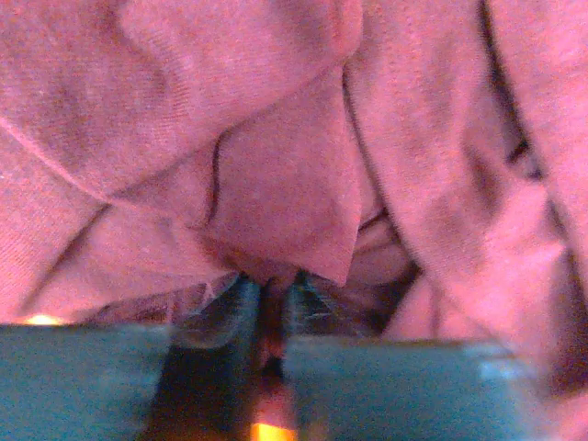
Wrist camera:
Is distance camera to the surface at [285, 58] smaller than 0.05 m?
No

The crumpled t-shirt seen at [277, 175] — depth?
~0.105 m

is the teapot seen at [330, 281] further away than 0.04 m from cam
Not in view

